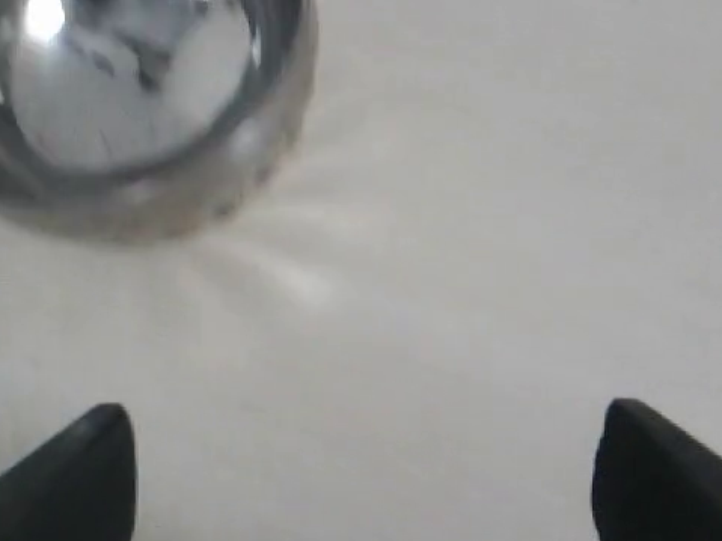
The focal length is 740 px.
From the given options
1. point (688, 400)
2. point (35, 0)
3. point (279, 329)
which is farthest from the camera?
point (35, 0)

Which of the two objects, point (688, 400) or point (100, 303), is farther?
point (100, 303)

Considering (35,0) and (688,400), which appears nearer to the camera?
(688,400)

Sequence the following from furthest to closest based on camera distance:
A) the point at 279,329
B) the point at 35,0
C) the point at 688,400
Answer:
the point at 35,0
the point at 279,329
the point at 688,400

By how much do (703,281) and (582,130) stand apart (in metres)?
0.070

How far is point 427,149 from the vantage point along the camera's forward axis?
0.282 meters

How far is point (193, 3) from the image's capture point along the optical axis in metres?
0.330

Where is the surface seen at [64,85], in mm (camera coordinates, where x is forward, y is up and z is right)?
(322, 80, -128)

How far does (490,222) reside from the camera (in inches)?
10.43

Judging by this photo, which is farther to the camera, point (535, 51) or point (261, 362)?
point (535, 51)

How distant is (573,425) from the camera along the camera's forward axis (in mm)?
232

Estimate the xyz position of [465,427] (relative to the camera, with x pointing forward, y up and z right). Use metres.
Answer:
(0.237, -0.050, 0.033)

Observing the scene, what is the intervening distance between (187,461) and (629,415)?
0.173 m

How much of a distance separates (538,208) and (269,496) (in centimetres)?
13.4

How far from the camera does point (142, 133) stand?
306mm

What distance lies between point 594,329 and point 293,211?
116 mm

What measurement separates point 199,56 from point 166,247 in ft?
0.298

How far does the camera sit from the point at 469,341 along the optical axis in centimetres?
24.8

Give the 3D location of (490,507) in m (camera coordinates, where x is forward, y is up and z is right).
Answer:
(0.226, -0.071, 0.039)

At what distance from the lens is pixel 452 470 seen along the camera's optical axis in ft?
0.762

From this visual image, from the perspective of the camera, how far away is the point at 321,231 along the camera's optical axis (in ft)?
0.901

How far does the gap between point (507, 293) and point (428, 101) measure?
0.283ft

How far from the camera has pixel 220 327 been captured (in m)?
0.265
